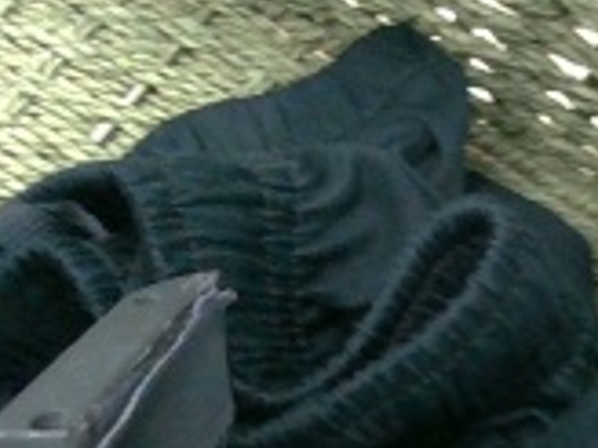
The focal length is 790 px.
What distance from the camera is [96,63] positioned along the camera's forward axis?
21.3cm

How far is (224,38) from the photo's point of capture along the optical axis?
211 mm

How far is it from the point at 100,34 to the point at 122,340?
5.80 inches

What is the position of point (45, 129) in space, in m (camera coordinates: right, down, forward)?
(-0.060, -0.023, 0.208)

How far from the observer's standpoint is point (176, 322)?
0.285 ft

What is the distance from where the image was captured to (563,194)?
7.48 inches

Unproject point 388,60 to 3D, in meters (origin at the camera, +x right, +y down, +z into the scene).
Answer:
(0.022, -0.040, 0.194)

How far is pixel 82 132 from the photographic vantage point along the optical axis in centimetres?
20.7

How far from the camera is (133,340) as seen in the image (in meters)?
0.083

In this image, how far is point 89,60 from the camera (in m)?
0.213

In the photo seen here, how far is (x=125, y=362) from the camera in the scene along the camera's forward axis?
0.079 m
